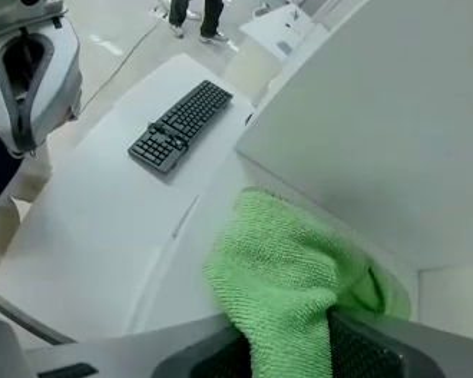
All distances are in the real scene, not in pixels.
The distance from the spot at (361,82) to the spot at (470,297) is 22.2 centimetres.
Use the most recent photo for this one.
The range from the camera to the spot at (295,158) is 12.0 centimetres.
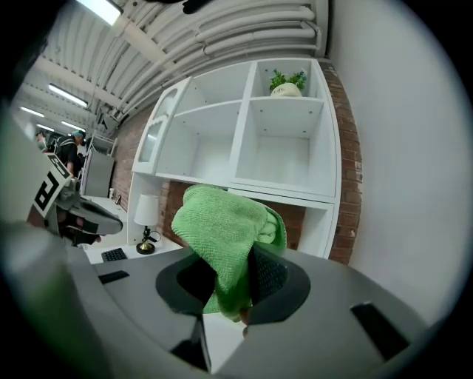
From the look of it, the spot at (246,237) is 9.4 centimetres from the camera.
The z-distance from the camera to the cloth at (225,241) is 8.3 centimetres.
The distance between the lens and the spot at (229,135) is 62.9 centimetres.
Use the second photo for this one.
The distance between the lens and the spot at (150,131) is 55.0 centimetres.
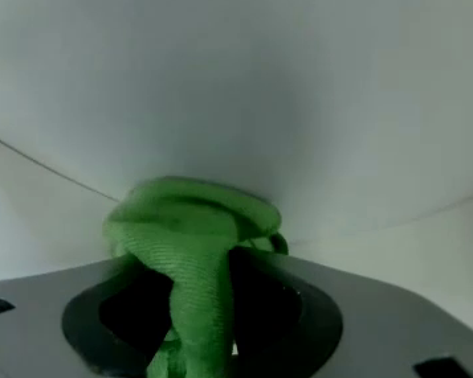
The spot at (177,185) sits 10.1 centimetres from the camera.
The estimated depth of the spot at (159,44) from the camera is 5.2 centimetres.
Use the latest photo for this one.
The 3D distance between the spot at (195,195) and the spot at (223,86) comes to 5.7 centimetres.
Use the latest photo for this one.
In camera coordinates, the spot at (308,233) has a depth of 14.7 centimetres.
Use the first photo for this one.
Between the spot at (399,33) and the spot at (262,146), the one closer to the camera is the spot at (399,33).
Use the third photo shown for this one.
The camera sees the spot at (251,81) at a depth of 6.6 centimetres.
